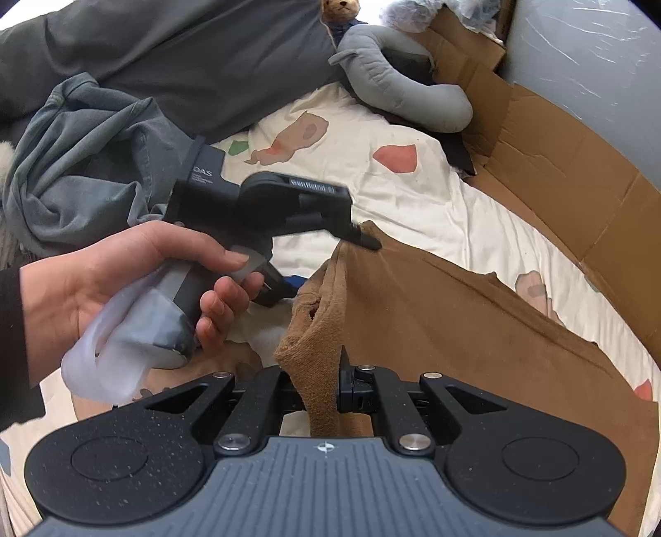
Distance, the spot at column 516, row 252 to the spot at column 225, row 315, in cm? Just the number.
41.5

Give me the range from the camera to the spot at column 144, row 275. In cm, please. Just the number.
16.9

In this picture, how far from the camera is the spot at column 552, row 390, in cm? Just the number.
28.3

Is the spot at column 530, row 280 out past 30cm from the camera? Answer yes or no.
Yes.

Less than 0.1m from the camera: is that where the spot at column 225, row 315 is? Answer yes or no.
No.

